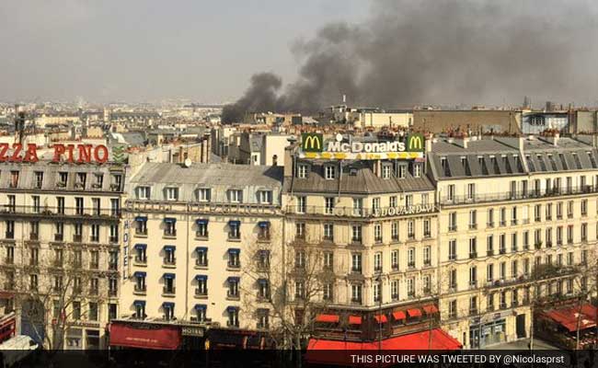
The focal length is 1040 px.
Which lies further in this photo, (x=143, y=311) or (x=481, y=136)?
(x=481, y=136)

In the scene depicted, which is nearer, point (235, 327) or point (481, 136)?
point (235, 327)

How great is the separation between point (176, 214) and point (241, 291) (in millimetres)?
6115

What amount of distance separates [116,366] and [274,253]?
11.7 m

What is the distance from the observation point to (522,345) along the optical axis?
6775 cm

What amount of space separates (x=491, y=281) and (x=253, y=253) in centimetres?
1621

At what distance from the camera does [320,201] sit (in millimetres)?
61594

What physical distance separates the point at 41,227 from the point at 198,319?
11540 millimetres

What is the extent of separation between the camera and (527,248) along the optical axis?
69312 mm

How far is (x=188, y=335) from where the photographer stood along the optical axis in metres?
62.5

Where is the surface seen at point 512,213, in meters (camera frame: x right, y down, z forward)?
(13.99, 1.96, 68.25)

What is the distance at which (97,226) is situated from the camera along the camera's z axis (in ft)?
210

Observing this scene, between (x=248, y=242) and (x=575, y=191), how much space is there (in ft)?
79.7

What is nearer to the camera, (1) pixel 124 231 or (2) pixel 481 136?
(1) pixel 124 231

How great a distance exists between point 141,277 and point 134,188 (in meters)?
5.51

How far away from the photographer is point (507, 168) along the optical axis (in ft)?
225

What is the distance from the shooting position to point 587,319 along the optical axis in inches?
2736

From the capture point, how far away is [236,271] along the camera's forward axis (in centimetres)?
6212

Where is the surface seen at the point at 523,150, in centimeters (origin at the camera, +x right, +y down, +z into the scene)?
(1509, -226, 7031)

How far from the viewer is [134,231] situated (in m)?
63.8

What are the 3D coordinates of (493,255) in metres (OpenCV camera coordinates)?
(12.53, 4.59, 67.19)
